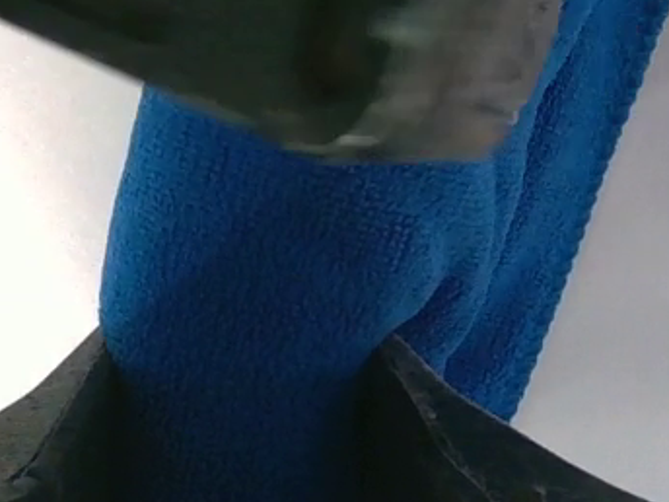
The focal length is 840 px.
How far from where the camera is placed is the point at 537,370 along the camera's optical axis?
182 millimetres

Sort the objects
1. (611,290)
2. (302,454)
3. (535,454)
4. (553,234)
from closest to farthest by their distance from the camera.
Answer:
(535,454), (302,454), (553,234), (611,290)

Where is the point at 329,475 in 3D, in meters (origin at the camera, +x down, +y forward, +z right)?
(0.032, 0.121, -0.001)

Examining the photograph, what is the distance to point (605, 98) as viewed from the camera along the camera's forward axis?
159 millimetres

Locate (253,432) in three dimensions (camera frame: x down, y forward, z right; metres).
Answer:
(0.025, 0.114, -0.011)

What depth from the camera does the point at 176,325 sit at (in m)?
0.11

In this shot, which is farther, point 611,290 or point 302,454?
point 611,290

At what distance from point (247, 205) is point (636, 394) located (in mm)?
115

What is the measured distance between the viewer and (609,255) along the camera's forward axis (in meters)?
0.18

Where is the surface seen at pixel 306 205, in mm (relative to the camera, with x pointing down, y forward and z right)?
(-6, 107, -4)

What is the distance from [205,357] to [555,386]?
97mm

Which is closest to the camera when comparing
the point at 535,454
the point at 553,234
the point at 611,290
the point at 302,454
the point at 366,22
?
the point at 366,22

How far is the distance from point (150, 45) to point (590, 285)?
0.15 meters

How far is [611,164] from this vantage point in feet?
0.57

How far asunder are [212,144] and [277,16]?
64mm

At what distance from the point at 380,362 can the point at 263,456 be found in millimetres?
22

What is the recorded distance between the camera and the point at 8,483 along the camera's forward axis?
77 millimetres

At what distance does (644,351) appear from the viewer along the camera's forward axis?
0.603 feet

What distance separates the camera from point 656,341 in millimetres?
184

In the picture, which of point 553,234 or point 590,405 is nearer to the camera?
point 553,234

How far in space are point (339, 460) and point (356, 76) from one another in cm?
8.9

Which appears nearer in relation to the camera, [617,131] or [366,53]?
[366,53]

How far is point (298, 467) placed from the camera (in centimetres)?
11.8
